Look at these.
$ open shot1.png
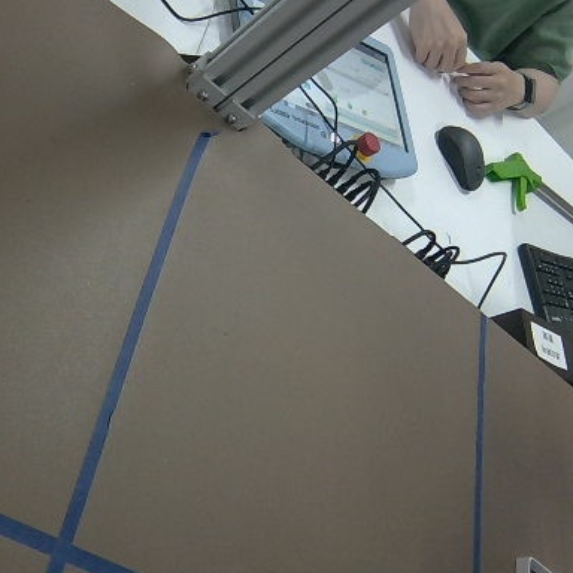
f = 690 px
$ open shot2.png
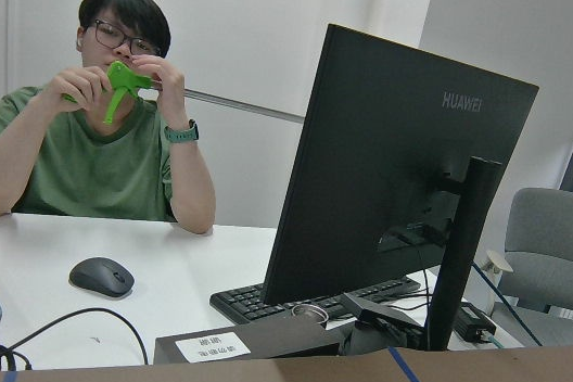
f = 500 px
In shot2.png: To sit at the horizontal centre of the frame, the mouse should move right.
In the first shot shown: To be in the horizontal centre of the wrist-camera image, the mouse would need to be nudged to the left.
